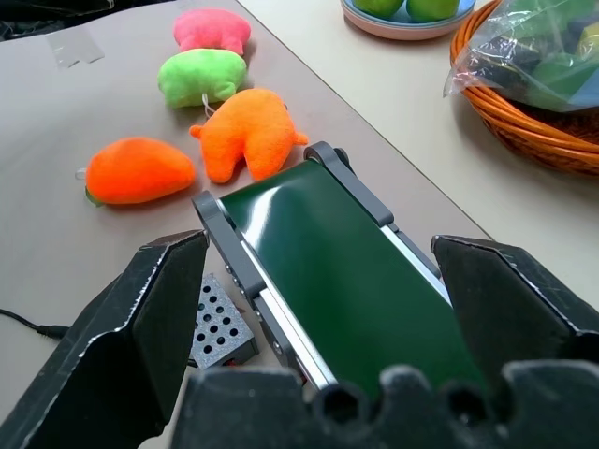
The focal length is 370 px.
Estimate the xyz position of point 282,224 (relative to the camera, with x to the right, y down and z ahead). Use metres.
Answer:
(-0.007, 0.000, 0.254)

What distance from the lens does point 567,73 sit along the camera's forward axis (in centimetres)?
31.3

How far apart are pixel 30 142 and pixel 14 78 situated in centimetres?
14.5

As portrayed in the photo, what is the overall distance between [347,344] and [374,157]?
22.2 cm

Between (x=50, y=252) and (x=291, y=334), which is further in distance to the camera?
(x=50, y=252)

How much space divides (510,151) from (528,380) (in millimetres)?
385

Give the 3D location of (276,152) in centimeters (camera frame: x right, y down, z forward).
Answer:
(-1.5, -6.5, 34.3)

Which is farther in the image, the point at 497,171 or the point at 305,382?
the point at 497,171

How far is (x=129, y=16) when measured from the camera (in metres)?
0.57

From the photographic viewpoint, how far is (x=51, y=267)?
30.6cm

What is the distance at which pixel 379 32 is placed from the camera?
492 millimetres

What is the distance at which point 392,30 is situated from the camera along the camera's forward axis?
0.48m

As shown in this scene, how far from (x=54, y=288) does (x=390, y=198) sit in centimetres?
29.2

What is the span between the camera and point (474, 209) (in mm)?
332

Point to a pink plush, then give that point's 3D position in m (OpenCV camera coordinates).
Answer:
[212, 28], at (-0.098, -0.239, 0.455)

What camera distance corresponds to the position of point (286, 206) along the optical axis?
0.26m

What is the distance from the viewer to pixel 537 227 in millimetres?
317

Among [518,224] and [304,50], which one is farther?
[304,50]
